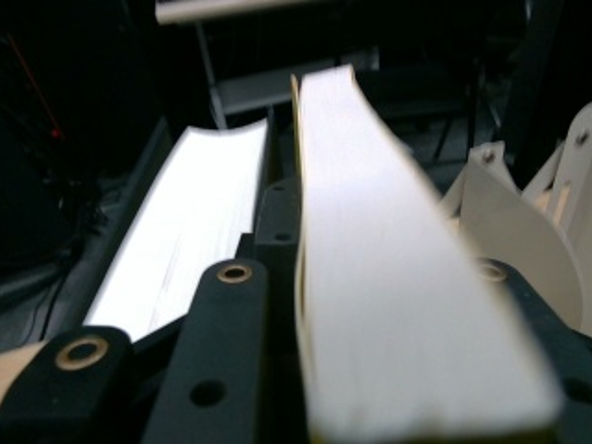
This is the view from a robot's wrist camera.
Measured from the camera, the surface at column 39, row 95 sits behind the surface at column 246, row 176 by 1.47m.
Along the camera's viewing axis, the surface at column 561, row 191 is 0.26m out.
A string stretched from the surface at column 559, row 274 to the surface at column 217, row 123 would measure 1.76m.
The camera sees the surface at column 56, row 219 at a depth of 1.38m.
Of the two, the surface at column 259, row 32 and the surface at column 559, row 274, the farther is the surface at column 259, row 32.
